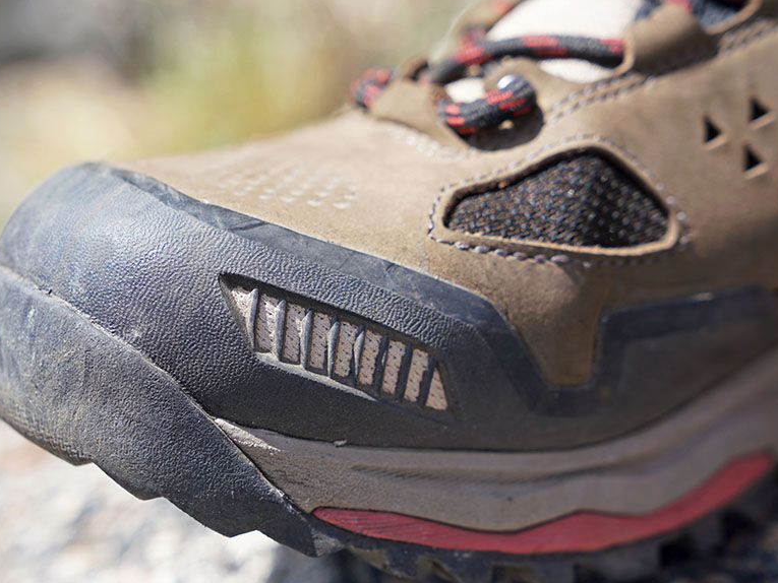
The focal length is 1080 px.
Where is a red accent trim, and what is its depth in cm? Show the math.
Pixel: (562, 526)
Opposite edges: (320, 519), (771, 467)
Apparent span = sqrt((771 - 320)^2 + (519 - 467)^2) = 454 px
Physical span ≈ 8.4 cm
Depth = focal length * physical span / apparent span = 1080 * 8.4 / 454 = 20.0 cm
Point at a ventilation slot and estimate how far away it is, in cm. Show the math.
Pixel: (338, 347)
Opposite edges: (225, 292), (444, 393)
Apparent span = sqrt((444 - 225)^2 + (393 - 292)^2) = 241 px
Physical span ≈ 4.0 cm
Depth = focal length * physical span / apparent span = 1080 * 4.0 / 241 = 17.9 cm
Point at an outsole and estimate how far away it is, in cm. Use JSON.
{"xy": [202, 459], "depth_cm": 17.4}
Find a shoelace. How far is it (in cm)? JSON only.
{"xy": [606, 54], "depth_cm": 20.5}
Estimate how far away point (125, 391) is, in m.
0.172
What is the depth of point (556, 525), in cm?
19.8
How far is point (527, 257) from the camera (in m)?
0.192
